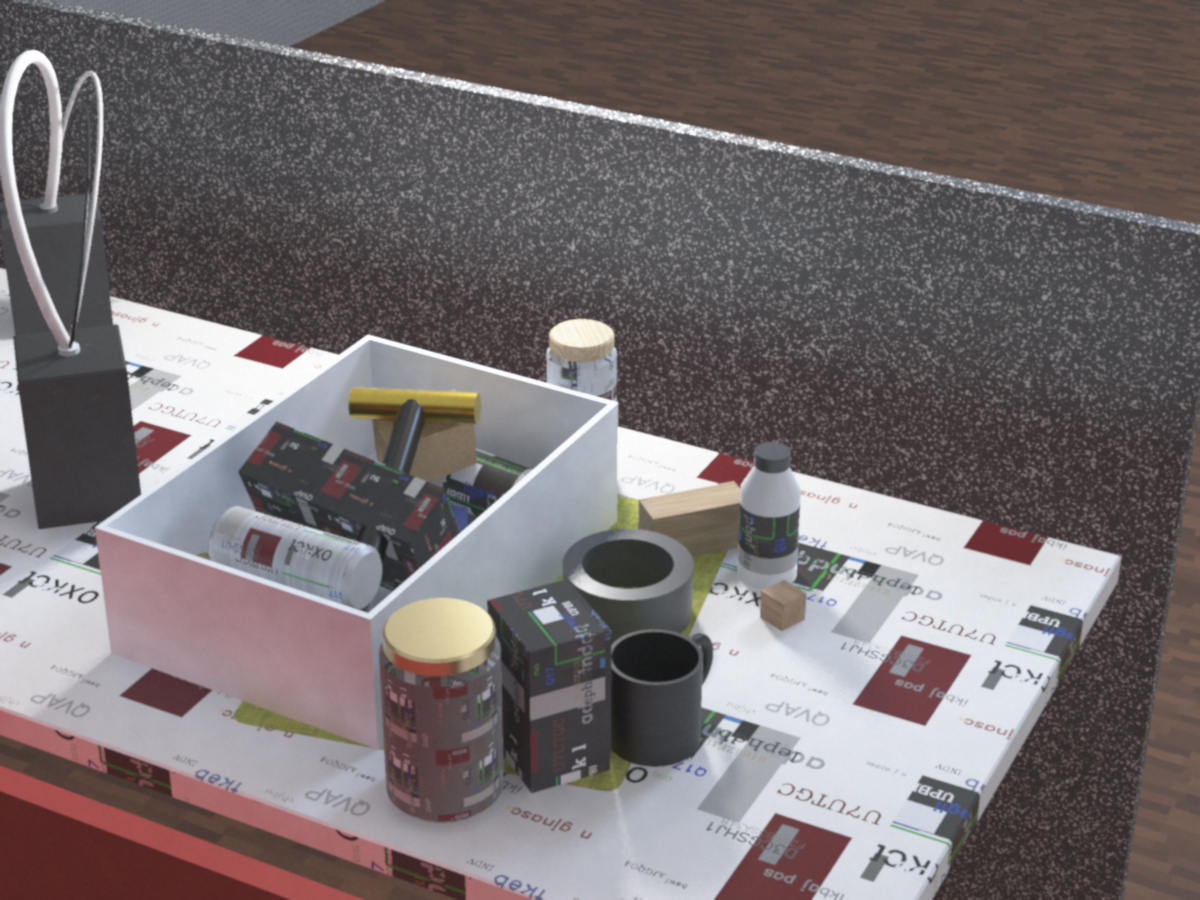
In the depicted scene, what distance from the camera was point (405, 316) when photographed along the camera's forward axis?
2.469m

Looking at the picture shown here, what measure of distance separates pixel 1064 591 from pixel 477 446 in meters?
0.536

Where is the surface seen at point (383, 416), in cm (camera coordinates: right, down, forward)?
(-18.4, -2.9, 193.4)

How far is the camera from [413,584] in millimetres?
1717

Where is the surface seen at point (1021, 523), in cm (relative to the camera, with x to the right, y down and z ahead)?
(41.2, 7.2, 222.0)

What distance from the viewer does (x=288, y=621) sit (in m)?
1.718

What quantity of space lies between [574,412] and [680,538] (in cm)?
14.5

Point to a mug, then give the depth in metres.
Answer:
[658,695], 1.682 metres

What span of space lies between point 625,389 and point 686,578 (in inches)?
21.63

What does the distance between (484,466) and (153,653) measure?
1.117 ft

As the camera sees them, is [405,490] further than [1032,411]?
No

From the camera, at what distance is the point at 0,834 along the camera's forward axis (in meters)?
1.443

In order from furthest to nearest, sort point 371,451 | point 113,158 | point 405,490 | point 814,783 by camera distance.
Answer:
point 113,158, point 371,451, point 405,490, point 814,783

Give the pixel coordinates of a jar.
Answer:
(441, 709)

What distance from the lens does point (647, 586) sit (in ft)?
6.309

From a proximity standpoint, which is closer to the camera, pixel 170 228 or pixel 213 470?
pixel 213 470

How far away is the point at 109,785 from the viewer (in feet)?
9.499

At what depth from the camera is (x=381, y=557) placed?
1.807 metres

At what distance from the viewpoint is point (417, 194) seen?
238.6 cm
